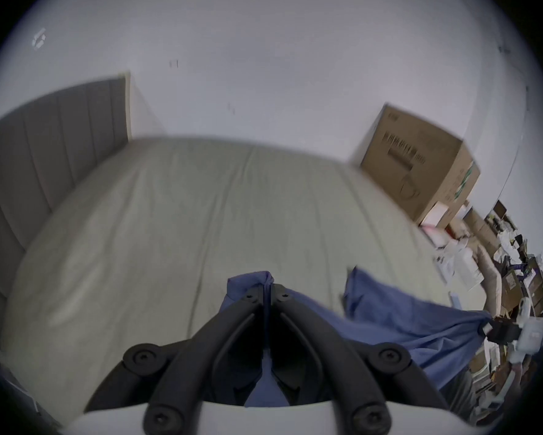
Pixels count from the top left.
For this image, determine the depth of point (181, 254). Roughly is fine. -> ~31 cm
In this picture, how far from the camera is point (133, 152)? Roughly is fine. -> ~57 cm
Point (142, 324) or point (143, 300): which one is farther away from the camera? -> Point (143, 300)
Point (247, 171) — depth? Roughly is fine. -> ~62 cm
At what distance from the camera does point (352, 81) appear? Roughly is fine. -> ~74 cm
